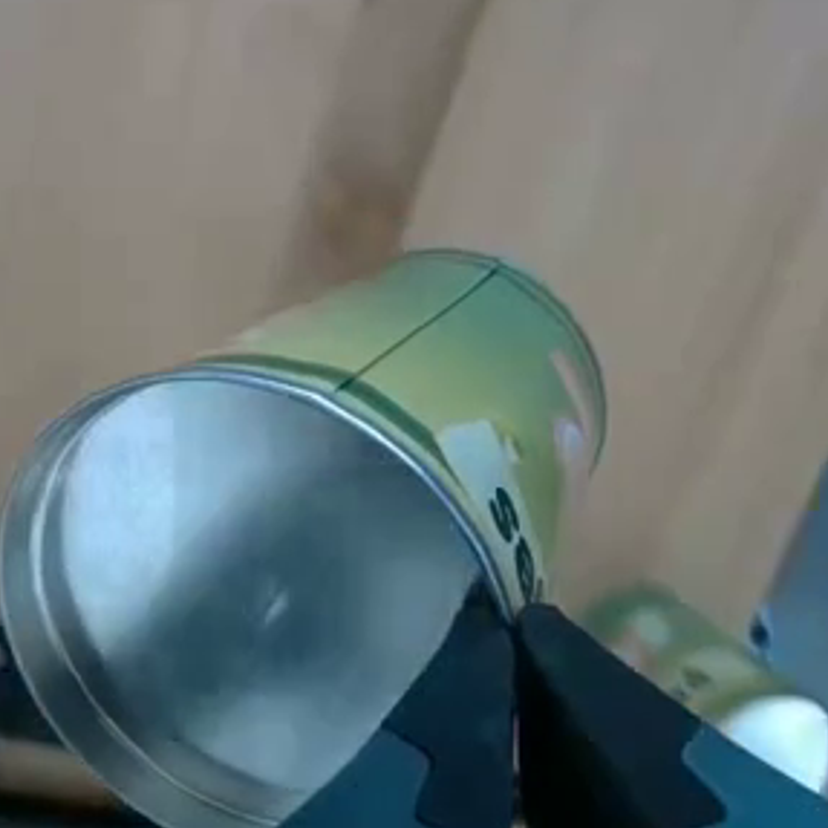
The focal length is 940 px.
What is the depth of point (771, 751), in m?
0.281
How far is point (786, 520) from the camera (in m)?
0.384
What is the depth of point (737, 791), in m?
0.063
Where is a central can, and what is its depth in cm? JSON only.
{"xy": [272, 503], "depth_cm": 13.9}
